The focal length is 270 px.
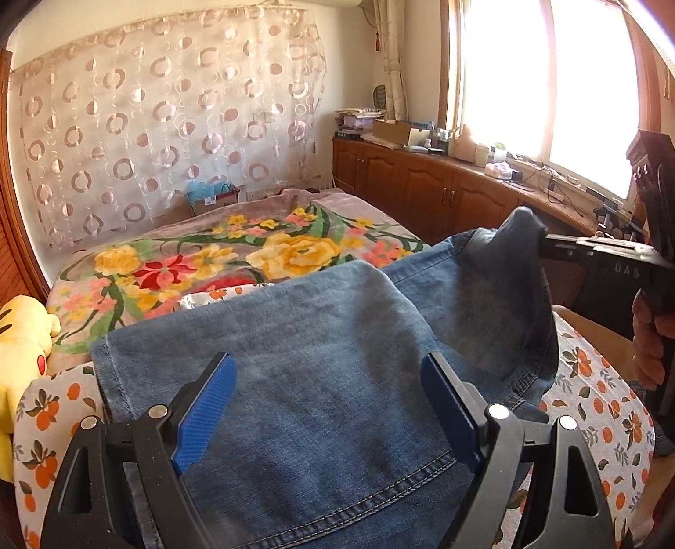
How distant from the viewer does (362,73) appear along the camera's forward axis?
5.634 ft

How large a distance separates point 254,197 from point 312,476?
187.4cm

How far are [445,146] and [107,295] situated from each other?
74.27 inches

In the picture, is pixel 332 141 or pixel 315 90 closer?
pixel 315 90

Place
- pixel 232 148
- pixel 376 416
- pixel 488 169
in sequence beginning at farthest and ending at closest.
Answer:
1. pixel 232 148
2. pixel 488 169
3. pixel 376 416

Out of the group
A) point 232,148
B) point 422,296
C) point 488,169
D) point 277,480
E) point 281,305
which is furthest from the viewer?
point 232,148

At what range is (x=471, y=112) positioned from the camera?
1.407 m

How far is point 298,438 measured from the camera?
0.440 feet

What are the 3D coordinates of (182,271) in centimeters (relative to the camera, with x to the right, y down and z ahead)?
(-47.5, -1.4, 74.5)

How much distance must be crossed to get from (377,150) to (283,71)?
85.0cm

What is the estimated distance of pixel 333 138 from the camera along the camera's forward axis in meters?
1.910

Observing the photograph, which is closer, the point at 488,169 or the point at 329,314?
the point at 329,314

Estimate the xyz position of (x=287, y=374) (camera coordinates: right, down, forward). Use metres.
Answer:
(-0.033, 0.066, 0.170)

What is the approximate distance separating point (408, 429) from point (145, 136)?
5.965 feet

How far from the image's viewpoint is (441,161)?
1331 millimetres

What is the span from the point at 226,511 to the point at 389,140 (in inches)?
71.61

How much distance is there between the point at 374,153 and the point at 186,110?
1.242 m

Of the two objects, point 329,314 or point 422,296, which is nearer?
point 329,314

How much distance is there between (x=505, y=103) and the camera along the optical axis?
3.923 ft

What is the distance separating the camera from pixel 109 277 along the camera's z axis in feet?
2.160

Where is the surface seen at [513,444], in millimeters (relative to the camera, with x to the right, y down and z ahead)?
(48, 45, 51)

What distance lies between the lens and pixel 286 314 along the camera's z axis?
20.2 centimetres

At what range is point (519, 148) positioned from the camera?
124.8 centimetres
